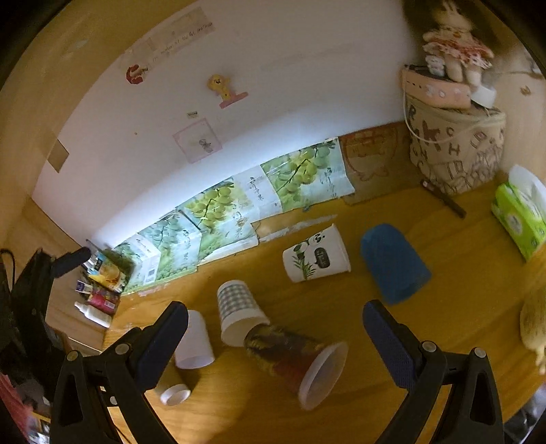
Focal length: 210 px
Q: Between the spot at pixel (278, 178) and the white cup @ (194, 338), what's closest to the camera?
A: the white cup @ (194, 338)
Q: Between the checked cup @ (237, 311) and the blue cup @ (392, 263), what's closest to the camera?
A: the blue cup
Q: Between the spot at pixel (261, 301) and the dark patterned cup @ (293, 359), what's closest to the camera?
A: the dark patterned cup @ (293, 359)
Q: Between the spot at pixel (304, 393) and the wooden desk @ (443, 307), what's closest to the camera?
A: the spot at pixel (304, 393)
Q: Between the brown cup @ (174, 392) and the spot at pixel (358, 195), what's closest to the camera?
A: the brown cup @ (174, 392)
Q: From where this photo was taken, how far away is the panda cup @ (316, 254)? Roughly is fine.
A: approximately 29 centimetres
